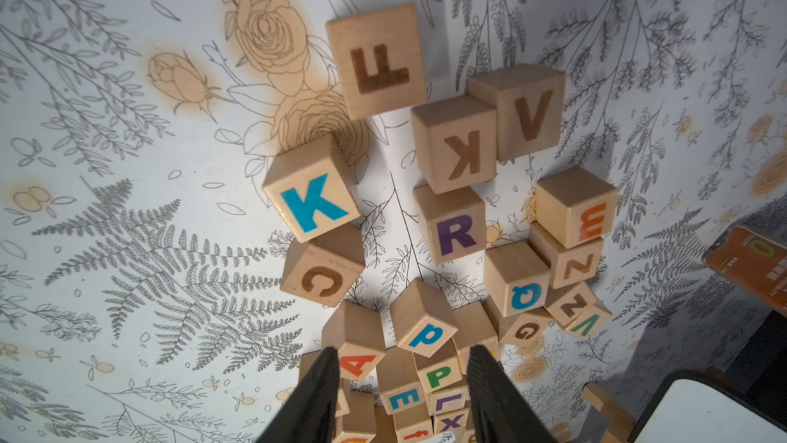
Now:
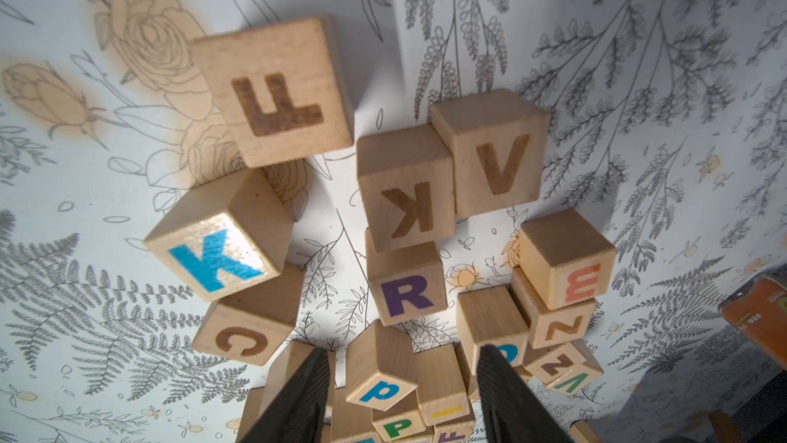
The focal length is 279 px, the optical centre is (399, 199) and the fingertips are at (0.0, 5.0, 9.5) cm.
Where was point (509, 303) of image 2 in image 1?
[530, 252]
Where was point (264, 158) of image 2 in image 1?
[363, 112]
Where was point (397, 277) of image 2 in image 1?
[449, 216]
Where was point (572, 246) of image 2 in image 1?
[582, 191]
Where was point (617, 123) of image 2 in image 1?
[609, 90]
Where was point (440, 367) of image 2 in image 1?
[471, 318]
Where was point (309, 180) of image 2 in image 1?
[370, 146]
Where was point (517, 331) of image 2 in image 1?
[540, 271]
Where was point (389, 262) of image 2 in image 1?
[444, 203]
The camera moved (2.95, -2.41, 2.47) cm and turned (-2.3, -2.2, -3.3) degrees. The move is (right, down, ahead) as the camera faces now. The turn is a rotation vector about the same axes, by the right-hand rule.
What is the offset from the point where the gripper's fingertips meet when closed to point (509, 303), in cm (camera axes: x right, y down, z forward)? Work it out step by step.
Same point in image 1: (530, 252)
Lens distortion: small
Without the rotation = (530, 252) rotated by (2.3, 2.2, 3.3) degrees = (539, 249)
Disparity in y = 249 - 303 = -54 px
Pixels from centre = 249 - 199 = 50 px
Depth = (focal length * move down - pixels from centre * move ahead) / disparity = (279 * (-2.41) - 50 * 2.47) / (-54) = (-672.39 - 123.5) / (-54) = -795.89 / (-54) = 14.7 cm
Right of the camera ~ 5.8 cm
Down from the camera ~ 5.1 cm
Offset = (right, down, depth) - fingertips = (5.8, 5.1, 14.7) - (0.0, 5.0, 9.5) = (5.8, 0.1, 5.2) cm
If I closed now, would that point be between the fingertips? no
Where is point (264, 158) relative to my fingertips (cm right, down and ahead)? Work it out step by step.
Same point in image 1: (363, 112)
Lens distortion: small
Without the rotation = (363, 112) rotated by (2.3, 2.2, 3.3) degrees = (379, 98)
Disparity in x = 379 - 264 = 115 px
Pixels from centre = 379 - 399 = -20 px
Depth = (focal length * move right - pixels from centre * move ahead) / disparity = (279 * 2.95 - (-20) * 2.47) / 115 = (823.05 - (-49.4)) / 115 = 872.45 / 115 = 7.6 cm
Right of the camera = (x - centre x) * depth / focal length = (264 - 399) * 7.6 / 279 = -3.7 cm
Down from the camera = (y - centre y) * depth / focal length = (158 - 199) * 7.6 / 279 = -1.1 cm
Offset = (right, down, depth) - fingertips = (-3.7, -1.1, 7.6) - (0.0, 5.0, 9.5) = (-3.7, -6.1, -1.9) cm
If I closed now, would that point be between the fingertips? no
